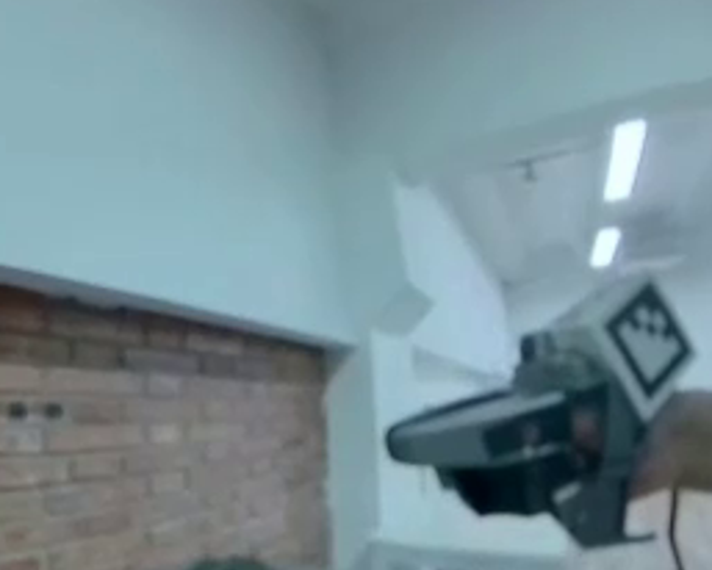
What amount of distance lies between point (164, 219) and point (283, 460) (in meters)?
0.829

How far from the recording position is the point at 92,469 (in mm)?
646

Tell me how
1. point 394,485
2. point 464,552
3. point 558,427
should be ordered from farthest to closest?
1. point 394,485
2. point 464,552
3. point 558,427

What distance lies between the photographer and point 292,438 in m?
1.296

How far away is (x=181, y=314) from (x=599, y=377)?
836 millimetres

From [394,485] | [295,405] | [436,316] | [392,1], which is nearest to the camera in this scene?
[295,405]

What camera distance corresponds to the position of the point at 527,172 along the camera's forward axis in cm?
376.4

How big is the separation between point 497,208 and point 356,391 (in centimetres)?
347.7

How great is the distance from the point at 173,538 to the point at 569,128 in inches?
75.12

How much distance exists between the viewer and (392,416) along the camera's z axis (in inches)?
61.83

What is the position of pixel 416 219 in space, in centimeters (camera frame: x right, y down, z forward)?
(25.9, -27.5, 183.8)

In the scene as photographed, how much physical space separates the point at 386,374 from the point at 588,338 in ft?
4.580

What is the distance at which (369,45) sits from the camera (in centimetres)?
194.7

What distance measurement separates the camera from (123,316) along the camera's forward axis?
806mm

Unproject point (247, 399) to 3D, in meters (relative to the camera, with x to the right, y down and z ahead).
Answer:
(-0.299, 0.327, 1.130)

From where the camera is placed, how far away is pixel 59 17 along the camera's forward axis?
672 millimetres

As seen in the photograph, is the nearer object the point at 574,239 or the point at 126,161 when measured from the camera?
the point at 126,161

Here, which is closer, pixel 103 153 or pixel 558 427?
pixel 558 427

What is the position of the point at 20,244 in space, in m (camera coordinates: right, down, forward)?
(-0.508, -0.083, 0.516)

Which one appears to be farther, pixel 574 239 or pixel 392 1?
pixel 574 239

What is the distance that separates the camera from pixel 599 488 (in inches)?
8.92

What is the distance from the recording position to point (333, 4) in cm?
203.7

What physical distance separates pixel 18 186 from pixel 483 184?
12.849 feet
